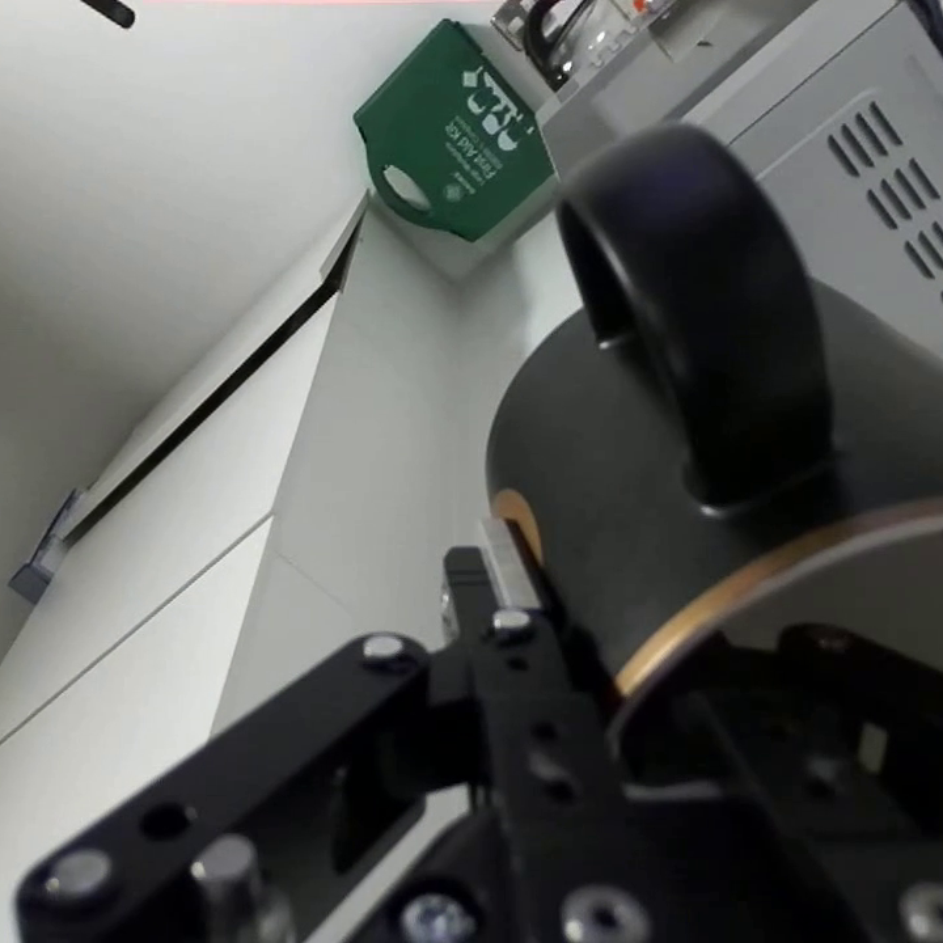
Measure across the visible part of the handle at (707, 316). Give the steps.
True size ≈ 4.9 cm
Opposite edges: (622, 141), (786, 479)
Size in the image = √((786 - 622)² + (479 - 141)²) = 376 px
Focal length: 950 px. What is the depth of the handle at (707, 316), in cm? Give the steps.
Distance = focal length × true size / size in the image = 950 × 4.9 / 376 = 12.4 cm
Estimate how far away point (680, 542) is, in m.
0.120
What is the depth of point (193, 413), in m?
1.361
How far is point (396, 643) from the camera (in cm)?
12.0
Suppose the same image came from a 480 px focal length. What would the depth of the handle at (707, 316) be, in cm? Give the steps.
Distance = focal length × true size / size in the image = 480 × 4.9 / 376 = 6.3 cm
